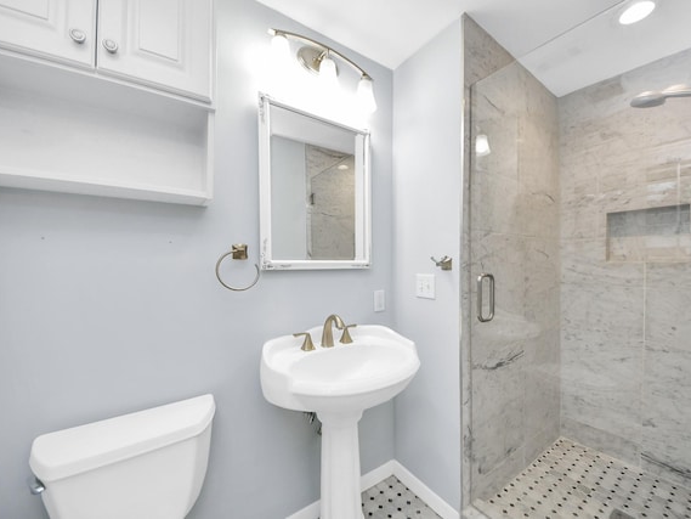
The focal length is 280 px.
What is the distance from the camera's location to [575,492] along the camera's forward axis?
1.38 meters

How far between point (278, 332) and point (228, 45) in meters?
1.20

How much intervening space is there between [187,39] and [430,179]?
3.64 ft

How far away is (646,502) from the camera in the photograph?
1287 mm

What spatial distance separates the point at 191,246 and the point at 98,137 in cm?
44

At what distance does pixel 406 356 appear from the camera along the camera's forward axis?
117 centimetres

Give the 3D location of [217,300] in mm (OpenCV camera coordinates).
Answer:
(-502, 163, 1124)

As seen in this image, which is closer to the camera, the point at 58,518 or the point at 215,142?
the point at 58,518

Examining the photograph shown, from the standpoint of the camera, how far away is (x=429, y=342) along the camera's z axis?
4.73 ft

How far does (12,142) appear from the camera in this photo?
841 millimetres

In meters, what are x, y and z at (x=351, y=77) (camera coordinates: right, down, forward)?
(0.03, -0.95, 1.47)

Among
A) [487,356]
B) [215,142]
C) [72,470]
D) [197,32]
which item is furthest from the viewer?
[487,356]

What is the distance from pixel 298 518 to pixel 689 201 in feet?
7.60

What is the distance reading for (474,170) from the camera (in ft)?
4.40

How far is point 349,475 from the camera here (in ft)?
3.68

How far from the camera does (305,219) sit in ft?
4.35

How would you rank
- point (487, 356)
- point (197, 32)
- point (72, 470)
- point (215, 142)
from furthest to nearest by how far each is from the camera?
point (487, 356), point (215, 142), point (197, 32), point (72, 470)

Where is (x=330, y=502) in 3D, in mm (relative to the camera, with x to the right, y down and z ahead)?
(-56, 964, 1120)

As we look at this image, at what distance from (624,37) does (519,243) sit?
3.28ft

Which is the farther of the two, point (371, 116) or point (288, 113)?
point (371, 116)

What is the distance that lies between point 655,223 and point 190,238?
85.9 inches

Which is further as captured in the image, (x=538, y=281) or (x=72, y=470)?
(x=538, y=281)

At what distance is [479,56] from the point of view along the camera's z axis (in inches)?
53.3
